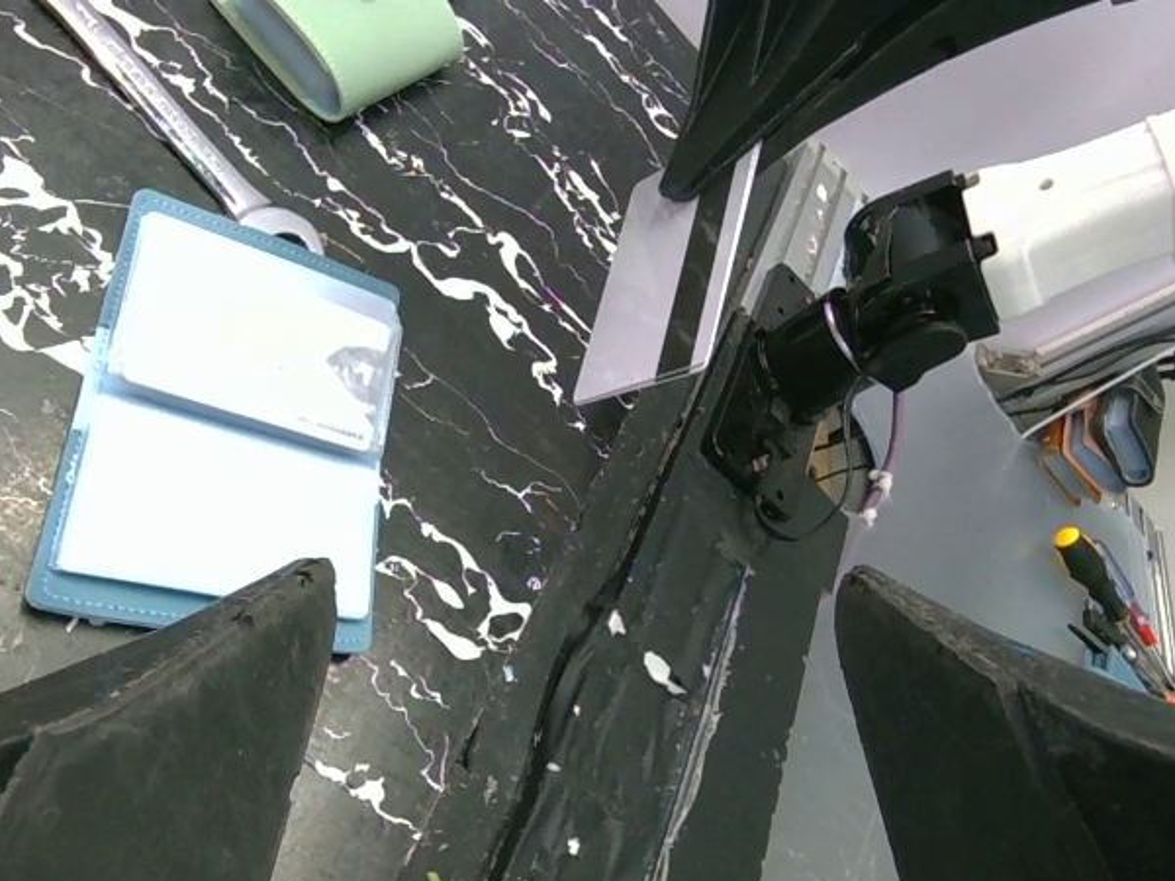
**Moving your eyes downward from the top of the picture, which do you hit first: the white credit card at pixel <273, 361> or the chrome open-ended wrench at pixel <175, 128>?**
the chrome open-ended wrench

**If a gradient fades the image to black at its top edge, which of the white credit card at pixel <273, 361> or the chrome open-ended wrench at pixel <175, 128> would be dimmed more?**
the chrome open-ended wrench

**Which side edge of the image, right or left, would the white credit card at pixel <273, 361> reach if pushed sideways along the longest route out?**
right

